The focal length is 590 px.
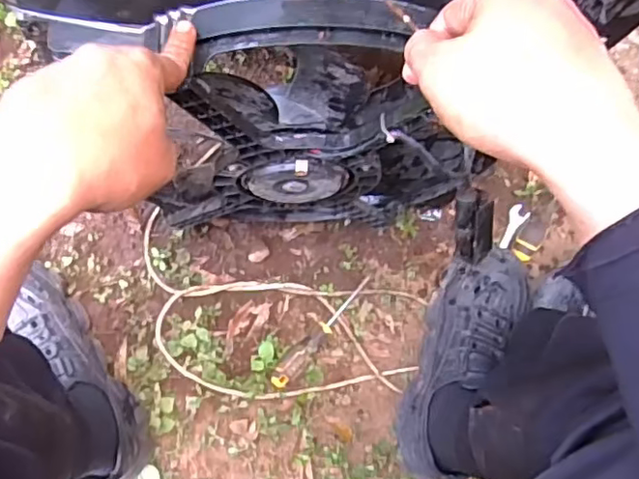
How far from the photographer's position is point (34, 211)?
234 mm

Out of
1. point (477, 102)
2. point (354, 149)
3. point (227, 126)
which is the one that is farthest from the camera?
point (354, 149)

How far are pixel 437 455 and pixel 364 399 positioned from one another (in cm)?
11.8

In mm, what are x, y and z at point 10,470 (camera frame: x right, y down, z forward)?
(-187, 139, 343)

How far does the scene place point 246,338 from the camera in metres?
0.75

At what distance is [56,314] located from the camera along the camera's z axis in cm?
67.2

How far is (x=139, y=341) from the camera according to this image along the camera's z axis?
72.9 cm

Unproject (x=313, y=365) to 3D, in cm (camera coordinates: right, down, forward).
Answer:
(-1.0, 16.1, 76.1)

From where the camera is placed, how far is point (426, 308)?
79.8cm

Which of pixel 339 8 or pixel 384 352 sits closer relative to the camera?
pixel 339 8

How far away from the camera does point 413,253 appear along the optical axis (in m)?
0.80

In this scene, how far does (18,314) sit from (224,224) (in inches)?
10.61

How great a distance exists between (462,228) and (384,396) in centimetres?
28.9

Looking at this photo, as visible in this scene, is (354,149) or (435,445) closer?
(354,149)

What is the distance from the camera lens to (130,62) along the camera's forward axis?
11.44 inches

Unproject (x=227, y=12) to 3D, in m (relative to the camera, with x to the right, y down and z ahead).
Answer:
(-0.062, -0.150, 0.385)

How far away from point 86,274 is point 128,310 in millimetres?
69

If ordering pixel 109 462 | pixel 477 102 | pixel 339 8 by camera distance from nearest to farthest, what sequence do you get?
pixel 477 102
pixel 339 8
pixel 109 462

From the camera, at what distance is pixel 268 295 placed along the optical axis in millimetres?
769

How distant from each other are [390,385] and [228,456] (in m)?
0.23

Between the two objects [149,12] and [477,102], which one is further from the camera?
[149,12]

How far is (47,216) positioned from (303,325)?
546 mm

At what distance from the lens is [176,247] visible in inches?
29.38
